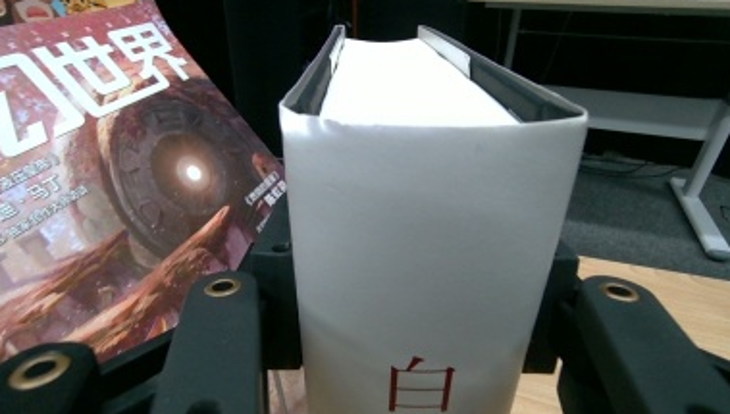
Which has the larger distance to the camera, the white book at 430,264 or the reddish magazine cover at 99,195?
The reddish magazine cover is more distant.

Does point 472,164 lie beyond 9 centimetres of the camera? Yes or no?
no

Judging from the image, how far is the white book at 430,264 from the reddish magazine cover at 99,195, in cm?
I'd say 19.6 centimetres.

